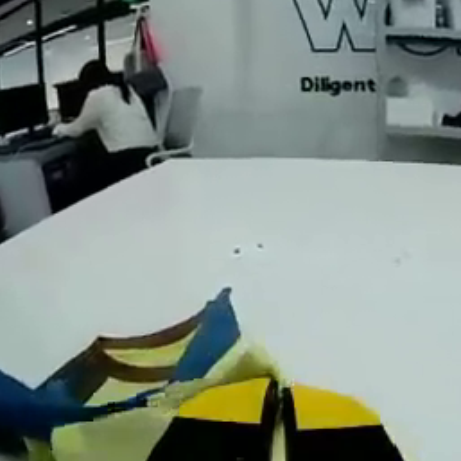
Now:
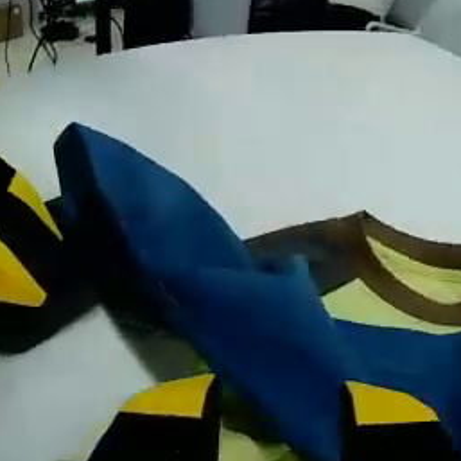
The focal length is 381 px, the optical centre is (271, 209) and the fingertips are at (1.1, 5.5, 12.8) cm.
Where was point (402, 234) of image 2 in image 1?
[130, 338]
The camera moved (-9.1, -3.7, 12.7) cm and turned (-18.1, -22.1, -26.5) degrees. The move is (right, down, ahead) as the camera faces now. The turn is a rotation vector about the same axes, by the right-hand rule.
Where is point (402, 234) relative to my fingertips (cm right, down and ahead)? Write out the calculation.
In image 1: (130, 338)
Lens distortion: too large to triangulate
Depth ≈ 26.5 cm
Right of the camera ≈ 9.5 cm
Down from the camera ≈ 1.8 cm
Offset = (right, down, depth) − fingertips = (9.5, 1.8, 26.5) − (1.1, 5.5, 12.8) = (8.4, -3.7, 13.7) cm
Between the fingers? no
